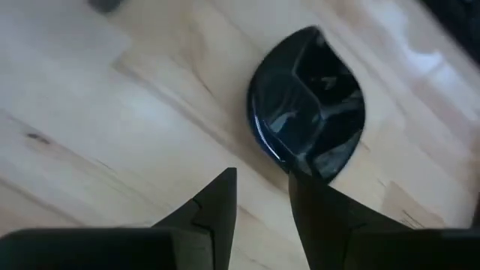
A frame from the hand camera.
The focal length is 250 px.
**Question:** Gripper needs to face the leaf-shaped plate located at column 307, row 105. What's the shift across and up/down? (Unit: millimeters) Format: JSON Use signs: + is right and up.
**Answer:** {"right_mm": 32, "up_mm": 20}

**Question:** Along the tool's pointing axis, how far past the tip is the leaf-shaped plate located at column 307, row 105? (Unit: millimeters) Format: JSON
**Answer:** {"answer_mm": 56}

